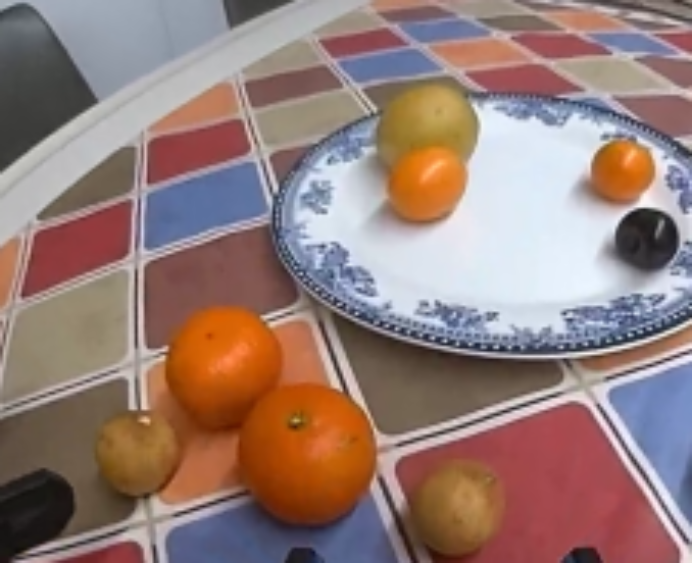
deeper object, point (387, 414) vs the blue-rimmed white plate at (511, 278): blue-rimmed white plate at (511, 278)
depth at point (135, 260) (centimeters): 29.0
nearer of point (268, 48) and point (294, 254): point (294, 254)
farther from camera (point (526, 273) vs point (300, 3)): point (300, 3)
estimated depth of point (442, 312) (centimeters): 21.3
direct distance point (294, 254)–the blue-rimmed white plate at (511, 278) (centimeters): 8.9
